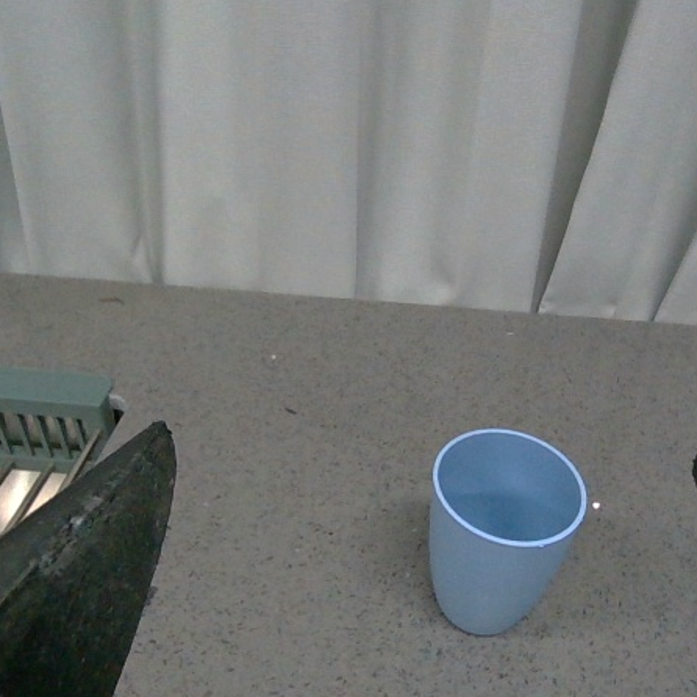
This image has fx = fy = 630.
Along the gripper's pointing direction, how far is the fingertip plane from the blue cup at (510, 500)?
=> Around 19.6 centimeters.
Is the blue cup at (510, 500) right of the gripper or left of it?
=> Right.
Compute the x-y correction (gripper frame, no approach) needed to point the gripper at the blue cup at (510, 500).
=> Right by 7.4 centimeters, then down by 20.6 centimeters.
